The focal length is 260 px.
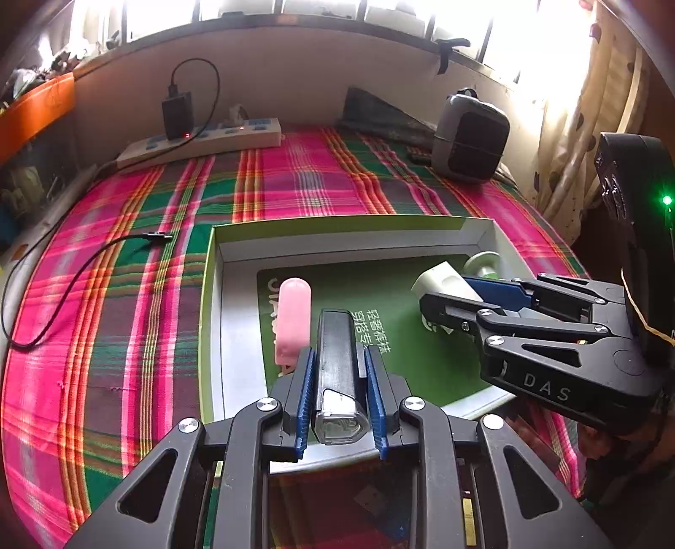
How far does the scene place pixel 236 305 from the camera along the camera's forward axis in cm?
16.1

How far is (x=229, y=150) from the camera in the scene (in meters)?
0.304

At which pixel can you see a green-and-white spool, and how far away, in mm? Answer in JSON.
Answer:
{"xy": [483, 262], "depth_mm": 178}

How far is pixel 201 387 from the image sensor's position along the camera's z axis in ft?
0.303

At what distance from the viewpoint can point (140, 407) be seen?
10.8cm

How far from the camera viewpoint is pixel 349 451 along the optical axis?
0.115 m

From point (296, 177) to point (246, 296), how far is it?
0.164m

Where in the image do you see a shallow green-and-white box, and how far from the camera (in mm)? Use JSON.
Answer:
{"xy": [219, 296], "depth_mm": 156}

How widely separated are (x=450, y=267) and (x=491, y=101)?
550 millimetres

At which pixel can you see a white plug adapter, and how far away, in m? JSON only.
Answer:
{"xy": [441, 281], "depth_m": 0.157}

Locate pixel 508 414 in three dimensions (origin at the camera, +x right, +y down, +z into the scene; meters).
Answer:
(0.113, 0.084, 0.129)

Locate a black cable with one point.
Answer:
(76, 275)

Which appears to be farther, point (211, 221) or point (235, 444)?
point (211, 221)

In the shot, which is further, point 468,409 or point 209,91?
point 209,91

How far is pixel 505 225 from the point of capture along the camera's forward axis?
28.7 centimetres

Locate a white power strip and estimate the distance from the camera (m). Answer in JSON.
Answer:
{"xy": [202, 142], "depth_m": 0.283}

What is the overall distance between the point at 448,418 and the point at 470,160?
362mm

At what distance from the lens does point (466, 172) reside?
1.063ft

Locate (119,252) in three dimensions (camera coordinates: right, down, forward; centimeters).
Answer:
(-19.7, -3.1, 17.3)

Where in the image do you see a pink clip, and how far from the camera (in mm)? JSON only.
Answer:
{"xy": [293, 313], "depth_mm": 135}

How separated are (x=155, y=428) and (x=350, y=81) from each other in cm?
52.3

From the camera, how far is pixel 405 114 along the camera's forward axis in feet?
1.224

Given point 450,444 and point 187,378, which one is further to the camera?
point 187,378
